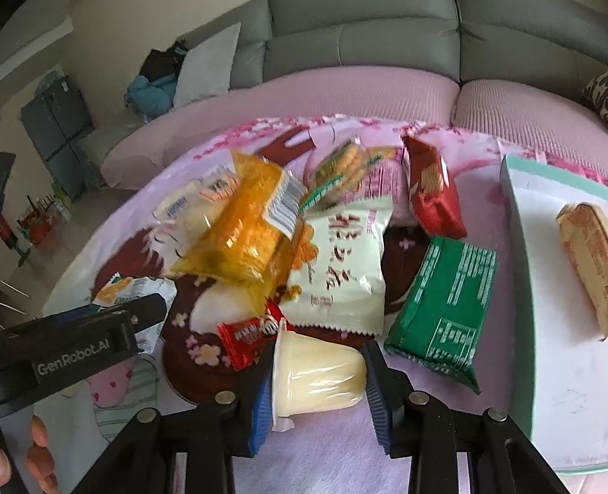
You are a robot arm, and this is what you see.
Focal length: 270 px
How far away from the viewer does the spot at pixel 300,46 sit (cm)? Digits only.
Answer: 84.9
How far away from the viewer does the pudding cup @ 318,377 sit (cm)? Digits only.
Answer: 9.4
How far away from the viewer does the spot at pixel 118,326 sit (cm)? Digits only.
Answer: 8.6
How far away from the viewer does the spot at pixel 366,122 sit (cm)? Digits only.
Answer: 33.4
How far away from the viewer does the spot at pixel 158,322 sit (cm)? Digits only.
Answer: 14.4
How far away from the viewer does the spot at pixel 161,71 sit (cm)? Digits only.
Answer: 110.1
